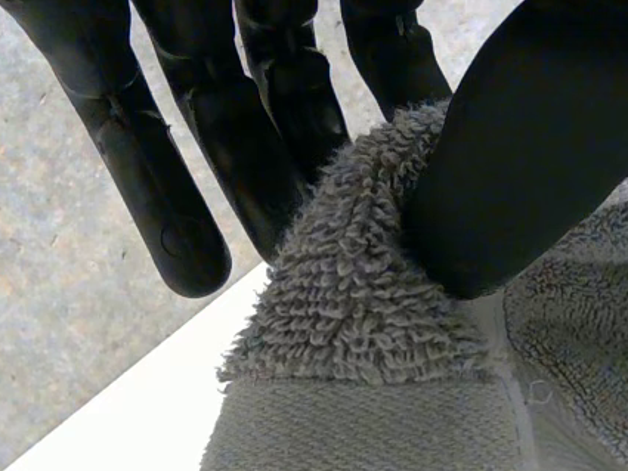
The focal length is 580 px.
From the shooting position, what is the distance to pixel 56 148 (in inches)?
22.65

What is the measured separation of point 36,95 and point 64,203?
0.10m

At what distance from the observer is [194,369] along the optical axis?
0.56 m

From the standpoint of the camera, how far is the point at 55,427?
1.985 ft

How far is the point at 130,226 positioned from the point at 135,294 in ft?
0.23

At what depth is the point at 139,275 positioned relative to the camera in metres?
0.62

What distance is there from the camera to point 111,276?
2.002 feet

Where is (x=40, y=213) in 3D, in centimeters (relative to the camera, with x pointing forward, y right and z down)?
(57.6, -26.0, -2.0)

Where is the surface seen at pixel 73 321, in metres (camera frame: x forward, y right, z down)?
(0.599, -0.242, 0.087)

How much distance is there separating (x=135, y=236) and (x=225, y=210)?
9.9 centimetres

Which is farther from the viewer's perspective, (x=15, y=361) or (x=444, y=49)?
(x=444, y=49)

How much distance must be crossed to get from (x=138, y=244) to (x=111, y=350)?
0.380ft

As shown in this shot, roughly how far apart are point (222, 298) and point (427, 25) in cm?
42.0

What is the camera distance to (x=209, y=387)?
523mm

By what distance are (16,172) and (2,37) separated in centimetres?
11.7

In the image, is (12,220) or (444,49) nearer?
(12,220)

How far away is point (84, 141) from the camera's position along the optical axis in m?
0.58

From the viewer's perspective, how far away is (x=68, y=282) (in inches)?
23.37

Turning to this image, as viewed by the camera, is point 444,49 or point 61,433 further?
point 444,49

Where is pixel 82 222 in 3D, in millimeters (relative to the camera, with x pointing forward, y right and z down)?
(592, -228, -12)

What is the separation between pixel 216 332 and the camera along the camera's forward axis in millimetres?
596
